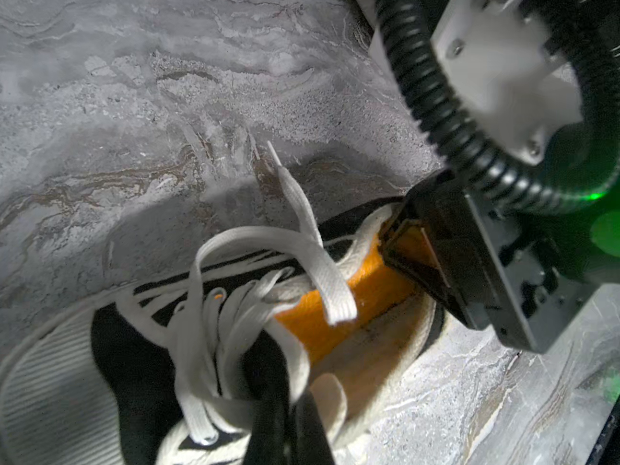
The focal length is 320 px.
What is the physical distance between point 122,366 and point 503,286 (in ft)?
0.493

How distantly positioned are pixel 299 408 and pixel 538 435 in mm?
292

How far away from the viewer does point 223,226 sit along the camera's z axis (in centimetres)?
19.7

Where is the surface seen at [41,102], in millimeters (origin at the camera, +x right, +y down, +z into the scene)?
(-147, -66, 166)

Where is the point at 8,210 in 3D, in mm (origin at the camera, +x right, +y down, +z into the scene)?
(-151, -10, 152)

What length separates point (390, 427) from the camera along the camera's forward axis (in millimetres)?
220

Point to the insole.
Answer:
(361, 351)

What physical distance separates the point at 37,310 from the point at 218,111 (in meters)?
0.146

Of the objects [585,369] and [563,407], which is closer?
[563,407]

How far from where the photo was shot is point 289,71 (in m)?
0.240

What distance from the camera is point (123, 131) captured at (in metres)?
0.182

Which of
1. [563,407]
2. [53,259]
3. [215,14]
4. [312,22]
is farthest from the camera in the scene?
[563,407]

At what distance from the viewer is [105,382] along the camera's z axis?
12.6cm

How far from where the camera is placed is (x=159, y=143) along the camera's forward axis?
0.622 feet

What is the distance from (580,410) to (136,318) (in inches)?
14.80

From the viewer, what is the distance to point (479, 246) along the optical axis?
122mm

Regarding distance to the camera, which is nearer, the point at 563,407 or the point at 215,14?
the point at 215,14

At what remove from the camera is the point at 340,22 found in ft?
0.890
